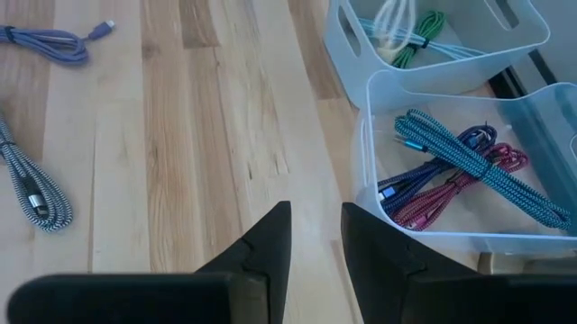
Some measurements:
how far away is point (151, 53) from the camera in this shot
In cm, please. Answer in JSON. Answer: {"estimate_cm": 31.6}
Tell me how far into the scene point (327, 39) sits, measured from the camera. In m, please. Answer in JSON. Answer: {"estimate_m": 0.338}
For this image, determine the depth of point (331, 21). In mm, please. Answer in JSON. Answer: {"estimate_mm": 314}
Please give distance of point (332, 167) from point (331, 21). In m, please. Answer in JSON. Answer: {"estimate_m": 0.158}
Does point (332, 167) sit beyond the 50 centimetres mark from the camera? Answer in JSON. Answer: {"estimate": false}
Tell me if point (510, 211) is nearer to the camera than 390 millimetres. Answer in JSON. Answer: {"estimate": true}
